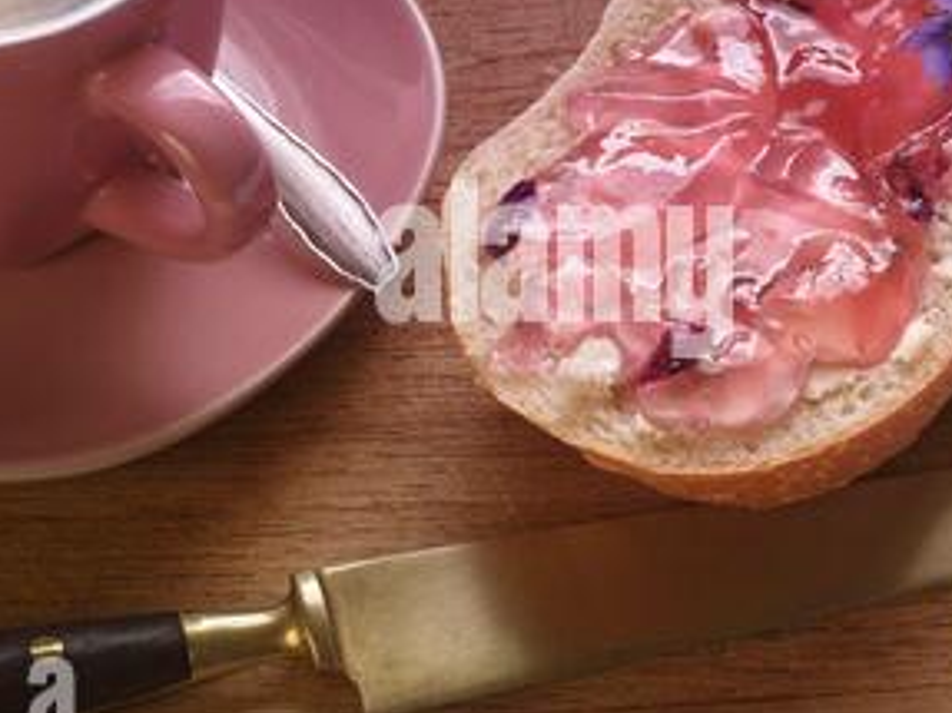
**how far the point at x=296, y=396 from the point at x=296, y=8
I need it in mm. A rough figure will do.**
68 millimeters

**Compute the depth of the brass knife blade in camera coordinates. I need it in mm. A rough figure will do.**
609 millimeters

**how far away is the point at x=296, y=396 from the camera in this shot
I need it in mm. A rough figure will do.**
630 millimeters

